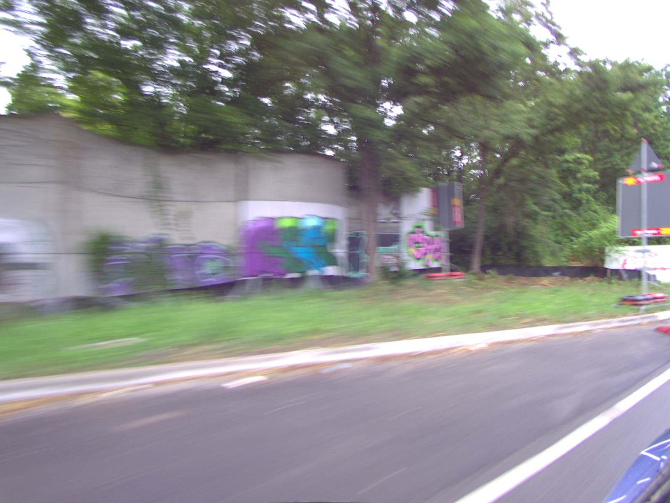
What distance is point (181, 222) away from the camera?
1223 cm

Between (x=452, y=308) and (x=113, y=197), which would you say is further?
(x=113, y=197)

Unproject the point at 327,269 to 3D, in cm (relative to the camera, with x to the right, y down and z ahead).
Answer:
(-24, 54, 1333)

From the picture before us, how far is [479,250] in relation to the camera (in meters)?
19.4

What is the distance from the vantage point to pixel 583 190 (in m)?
26.6

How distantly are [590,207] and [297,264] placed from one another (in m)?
22.5

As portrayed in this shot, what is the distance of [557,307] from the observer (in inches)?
371

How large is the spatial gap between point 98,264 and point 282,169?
5.54m

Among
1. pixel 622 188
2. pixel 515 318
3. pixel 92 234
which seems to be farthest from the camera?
pixel 622 188

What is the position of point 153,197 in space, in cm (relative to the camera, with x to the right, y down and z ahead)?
(-526, -151, 1185)

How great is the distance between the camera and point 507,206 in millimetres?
20226

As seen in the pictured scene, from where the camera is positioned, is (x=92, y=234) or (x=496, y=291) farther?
(x=496, y=291)

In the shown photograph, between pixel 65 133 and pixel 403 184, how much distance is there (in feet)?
45.9

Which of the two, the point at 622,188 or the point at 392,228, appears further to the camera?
the point at 392,228

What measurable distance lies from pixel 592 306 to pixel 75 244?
478 inches

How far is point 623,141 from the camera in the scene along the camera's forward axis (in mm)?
30779

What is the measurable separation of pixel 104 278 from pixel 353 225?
37.2 feet

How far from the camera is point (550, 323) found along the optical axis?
314 inches

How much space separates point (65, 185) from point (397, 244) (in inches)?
556

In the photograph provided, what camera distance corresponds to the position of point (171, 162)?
39.8 ft

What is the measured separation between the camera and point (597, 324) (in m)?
8.51

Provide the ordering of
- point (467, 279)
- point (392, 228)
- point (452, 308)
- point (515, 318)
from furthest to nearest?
1. point (392, 228)
2. point (467, 279)
3. point (452, 308)
4. point (515, 318)

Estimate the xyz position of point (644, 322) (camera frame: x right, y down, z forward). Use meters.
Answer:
(6.64, 1.48, 9.20)
